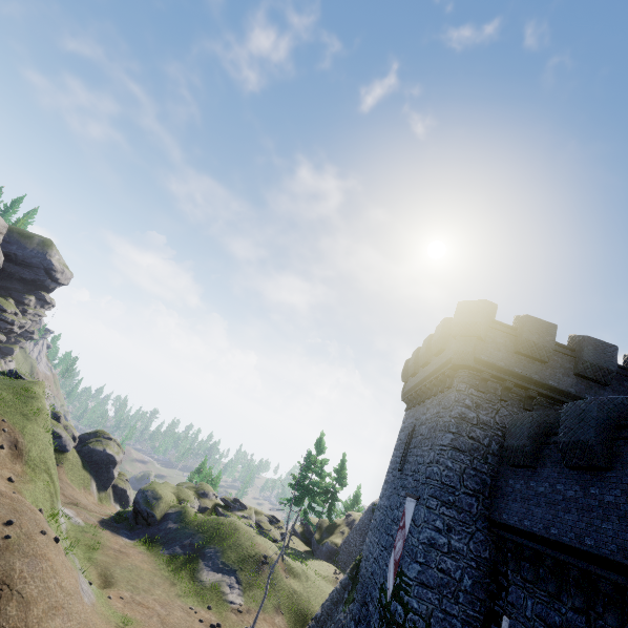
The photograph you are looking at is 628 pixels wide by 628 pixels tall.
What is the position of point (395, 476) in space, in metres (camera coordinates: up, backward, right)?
(-9.55, -19.34, 4.79)

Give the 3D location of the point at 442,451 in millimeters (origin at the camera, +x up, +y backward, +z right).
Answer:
(-5743, -13761, 5372)

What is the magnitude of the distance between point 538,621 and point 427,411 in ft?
30.9

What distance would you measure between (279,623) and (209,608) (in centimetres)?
444

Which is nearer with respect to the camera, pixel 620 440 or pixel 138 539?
pixel 620 440

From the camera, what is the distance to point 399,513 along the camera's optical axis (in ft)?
52.1

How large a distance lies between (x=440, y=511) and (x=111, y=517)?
2723 cm

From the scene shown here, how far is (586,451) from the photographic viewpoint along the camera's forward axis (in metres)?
8.64

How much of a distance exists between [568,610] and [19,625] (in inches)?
591

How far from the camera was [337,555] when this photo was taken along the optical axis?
3605 centimetres

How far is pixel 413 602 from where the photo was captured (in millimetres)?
11590

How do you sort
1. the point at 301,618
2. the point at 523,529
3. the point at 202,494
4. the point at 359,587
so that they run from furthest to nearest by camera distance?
the point at 202,494
the point at 301,618
the point at 359,587
the point at 523,529

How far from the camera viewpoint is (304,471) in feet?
121

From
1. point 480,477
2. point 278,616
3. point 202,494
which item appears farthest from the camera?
point 202,494

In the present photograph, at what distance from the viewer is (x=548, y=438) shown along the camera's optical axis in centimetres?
1097

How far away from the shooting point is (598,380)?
1400 cm

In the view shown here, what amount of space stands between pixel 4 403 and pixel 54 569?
40.3ft

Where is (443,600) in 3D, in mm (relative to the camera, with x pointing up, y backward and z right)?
(-10194, -11596, 4622)

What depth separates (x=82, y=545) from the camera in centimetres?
1997

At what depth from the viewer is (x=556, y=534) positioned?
907cm

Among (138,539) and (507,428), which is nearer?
(507,428)

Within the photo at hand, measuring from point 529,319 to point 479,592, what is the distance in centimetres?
1086

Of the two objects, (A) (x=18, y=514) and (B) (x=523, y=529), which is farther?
(A) (x=18, y=514)
